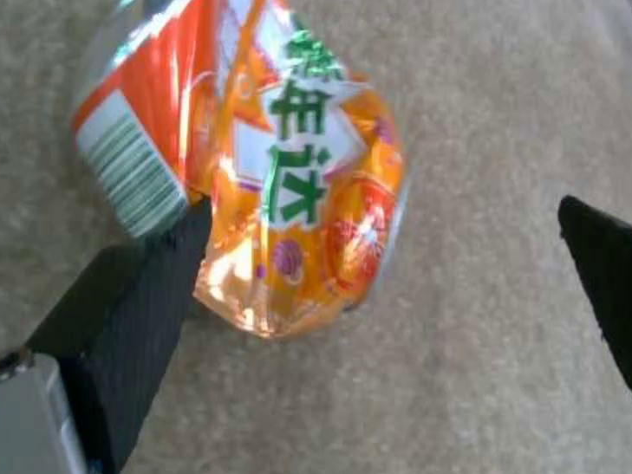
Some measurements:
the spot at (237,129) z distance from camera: 5.4 inches
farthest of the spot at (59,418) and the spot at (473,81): the spot at (473,81)
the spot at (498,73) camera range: 12.5 inches
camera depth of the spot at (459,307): 8.8 inches
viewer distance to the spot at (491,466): 8.3 inches
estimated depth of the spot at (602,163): 16.4 inches
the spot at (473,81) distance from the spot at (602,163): 9.0 inches
